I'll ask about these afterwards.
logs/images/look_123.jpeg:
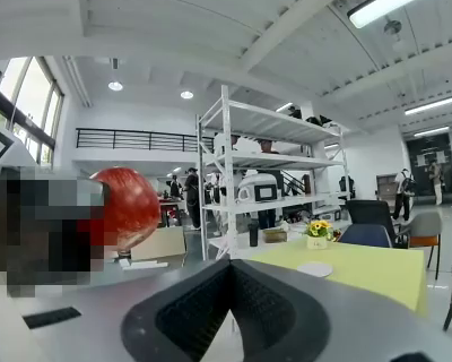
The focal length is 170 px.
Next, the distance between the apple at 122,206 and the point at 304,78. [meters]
Looks like 3.18 metres.
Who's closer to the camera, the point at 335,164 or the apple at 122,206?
The apple at 122,206 is closer to the camera.
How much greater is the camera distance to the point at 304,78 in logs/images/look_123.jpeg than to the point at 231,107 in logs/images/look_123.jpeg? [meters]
1.06 metres.
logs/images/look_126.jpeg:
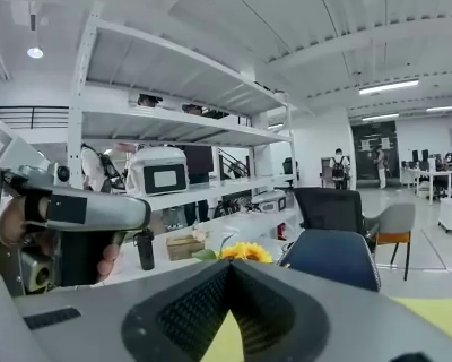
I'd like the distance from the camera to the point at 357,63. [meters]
Estimated at 2.23 metres.
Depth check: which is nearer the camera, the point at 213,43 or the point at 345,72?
It's the point at 213,43.
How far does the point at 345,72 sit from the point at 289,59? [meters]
1.43 metres
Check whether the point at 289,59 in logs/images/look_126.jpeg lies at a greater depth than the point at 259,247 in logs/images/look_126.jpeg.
Yes
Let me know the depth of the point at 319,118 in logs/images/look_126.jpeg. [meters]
I'd say 4.91 metres.
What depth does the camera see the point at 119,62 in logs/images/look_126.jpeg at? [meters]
The depth is 0.82 metres.
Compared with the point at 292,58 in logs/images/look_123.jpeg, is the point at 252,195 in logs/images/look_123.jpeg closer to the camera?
Yes
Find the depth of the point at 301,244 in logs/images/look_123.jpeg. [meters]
Its depth is about 1.01 metres.
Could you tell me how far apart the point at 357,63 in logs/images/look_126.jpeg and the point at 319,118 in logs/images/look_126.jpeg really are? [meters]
I'd say 2.76 metres.
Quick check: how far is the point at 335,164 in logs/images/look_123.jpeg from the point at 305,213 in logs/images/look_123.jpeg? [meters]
Roughly 1.03 metres.
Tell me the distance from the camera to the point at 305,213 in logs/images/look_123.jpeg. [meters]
Maybe 2.72 metres.
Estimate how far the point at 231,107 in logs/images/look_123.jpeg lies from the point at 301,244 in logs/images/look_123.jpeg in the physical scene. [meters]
Looks like 1.17 metres.
